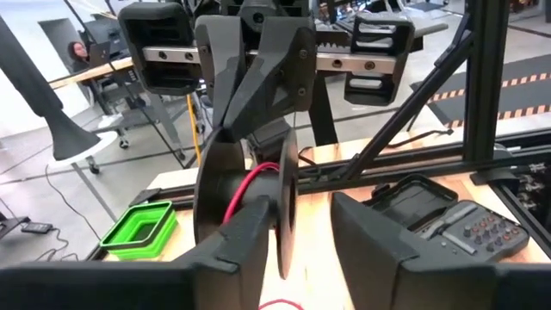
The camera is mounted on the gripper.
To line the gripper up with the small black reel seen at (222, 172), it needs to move 3.4cm to the left.
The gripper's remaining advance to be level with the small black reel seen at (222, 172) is 1.7cm.
